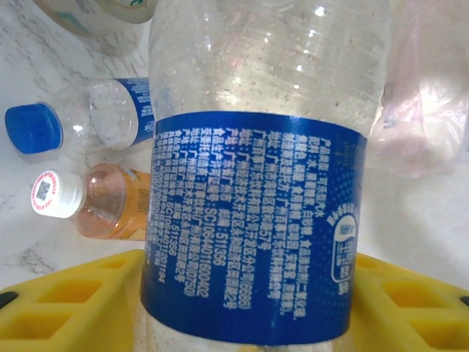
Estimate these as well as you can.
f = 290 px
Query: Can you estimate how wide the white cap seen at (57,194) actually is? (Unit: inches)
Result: 1.3 inches.
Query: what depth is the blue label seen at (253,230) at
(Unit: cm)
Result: 5.9 centimeters.
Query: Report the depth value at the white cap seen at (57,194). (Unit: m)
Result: 0.176 meters.
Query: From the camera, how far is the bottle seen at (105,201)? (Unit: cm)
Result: 19.9 centimeters.
